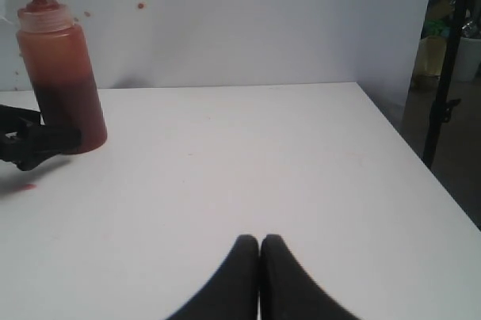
Measured in the wrist cam image, the bottle at 51,43's vertical distance from the end effector's aim line is 5.8 centimeters up.
The axial distance from the jaws to the bottle at 51,43 is 35.5 centimeters.
Measured against the claw, the bottle at 51,43 lies left.
